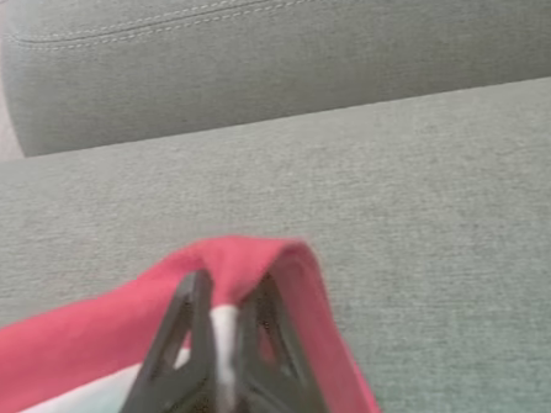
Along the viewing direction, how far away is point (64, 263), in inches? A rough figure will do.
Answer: roughly 8 inches
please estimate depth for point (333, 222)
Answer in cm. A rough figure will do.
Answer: roughly 19 centimeters
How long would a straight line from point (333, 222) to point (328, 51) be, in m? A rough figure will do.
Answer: roughly 0.22 meters
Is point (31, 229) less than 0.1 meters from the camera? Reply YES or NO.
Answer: NO
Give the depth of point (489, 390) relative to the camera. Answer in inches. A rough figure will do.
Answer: roughly 6 inches
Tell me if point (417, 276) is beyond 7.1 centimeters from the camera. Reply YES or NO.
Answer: YES
